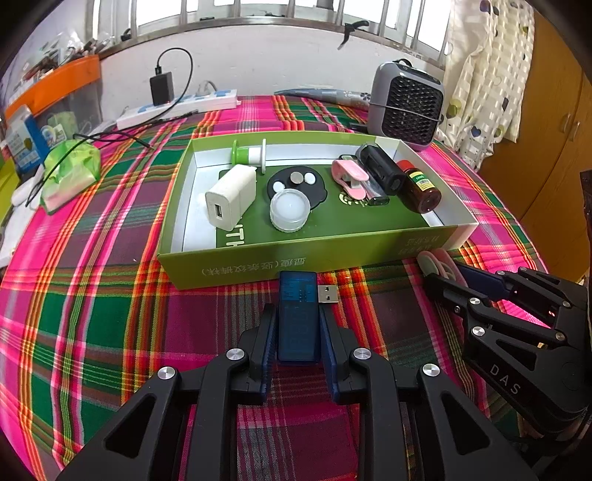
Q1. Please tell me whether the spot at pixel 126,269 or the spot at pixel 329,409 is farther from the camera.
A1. spot at pixel 126,269

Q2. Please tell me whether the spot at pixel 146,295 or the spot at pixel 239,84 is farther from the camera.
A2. spot at pixel 239,84

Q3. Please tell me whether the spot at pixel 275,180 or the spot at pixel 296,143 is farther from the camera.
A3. spot at pixel 296,143

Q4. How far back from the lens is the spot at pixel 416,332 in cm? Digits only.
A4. 12.6

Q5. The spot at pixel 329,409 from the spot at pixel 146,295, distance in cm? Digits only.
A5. 12.7

